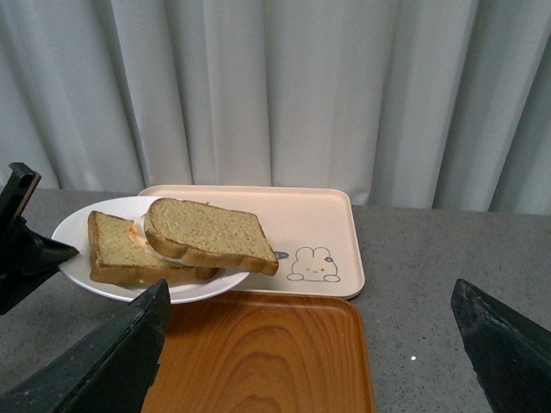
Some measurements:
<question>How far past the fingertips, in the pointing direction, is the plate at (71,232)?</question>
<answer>I'd say 0.246 m.</answer>
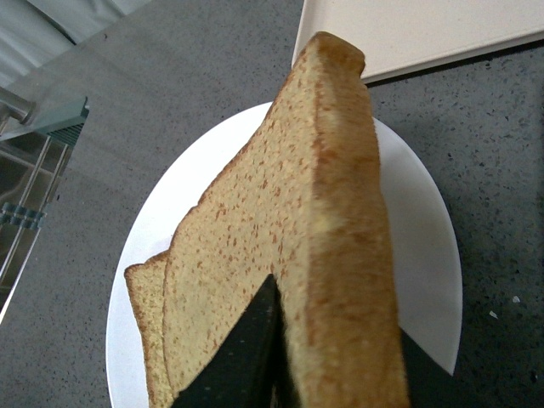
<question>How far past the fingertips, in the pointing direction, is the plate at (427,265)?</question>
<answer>I'd say 0.040 m.</answer>
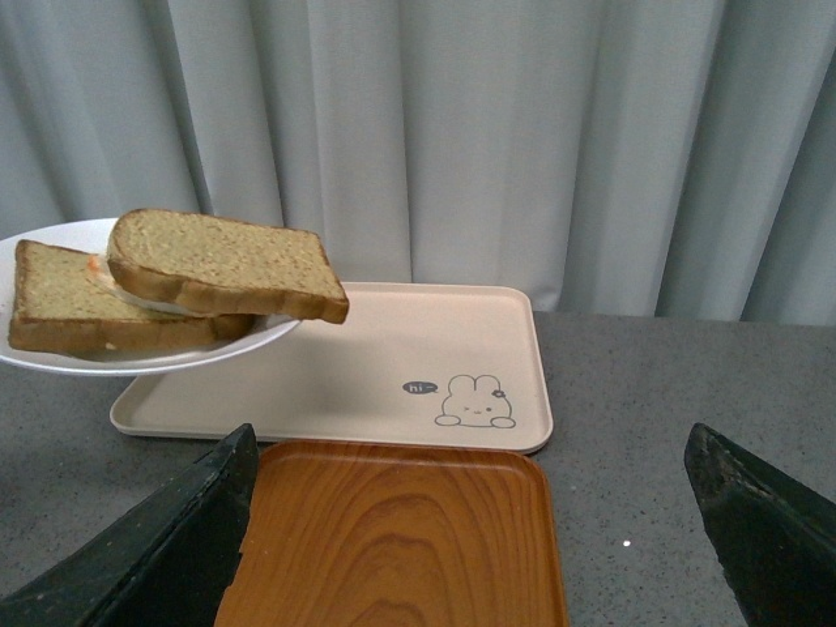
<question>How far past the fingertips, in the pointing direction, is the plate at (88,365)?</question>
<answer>I'd say 0.162 m.</answer>
